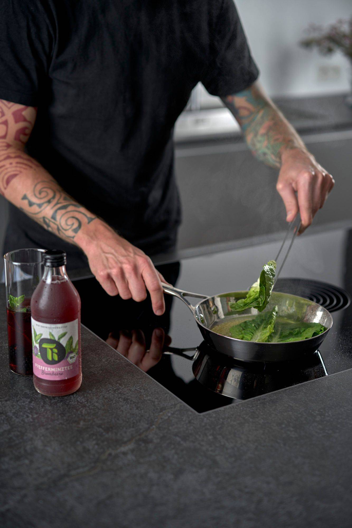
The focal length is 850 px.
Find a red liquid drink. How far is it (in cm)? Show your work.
Location: (56, 330)
Edges: (54, 249), (57, 395)
Apparent span = √((57 - 54)² + (395 - 249)²) = 146 px
Physical span ≈ 19.2 cm
Distance from the camera = focal length · physical span / apparent span = 850 · 19.2 / 146 = 111.8 cm
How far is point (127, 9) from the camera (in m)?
1.64
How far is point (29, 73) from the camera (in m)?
1.56
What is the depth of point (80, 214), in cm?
146.3
